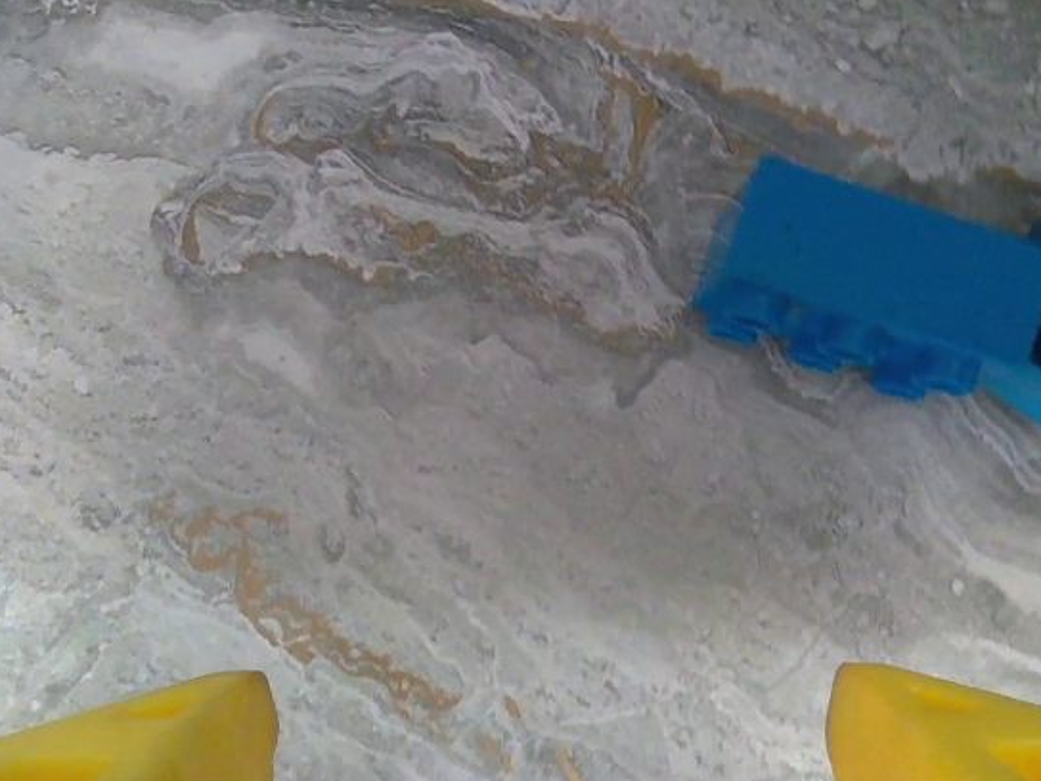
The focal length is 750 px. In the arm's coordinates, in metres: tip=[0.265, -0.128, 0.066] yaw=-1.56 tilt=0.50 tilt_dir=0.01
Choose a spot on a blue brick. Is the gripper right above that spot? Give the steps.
Blue brick: pixel (871, 284)
Spot straight below the gripper: (546, 623)
Gap right in the picture ≈ 0.050 m
Gap up in the picture ≈ 0.057 m
Picture right, in the arm's axes = (cos(yaw), sin(yaw)) = (cos(-1.56), sin(-1.56)) = (0.011, -1.000)
Picture up, in the arm's axes = (-sin(yaw), cos(yaw)) = (1.000, 0.011)
Move = gap right · picture right + gap up · picture up = 0.050 · (0.011, -1.000) + 0.057 · (1.000, 0.011) = (0.058, -0.049) m
Target = tip + move = (0.265, -0.128) + (0.058, -0.049) = (0.323, -0.177) m
Length of the move = √(0.058² + (-0.049)²) = 0.076 m
Lined up (within 0.02 m)? 0.076 ≥ 0.02, so no
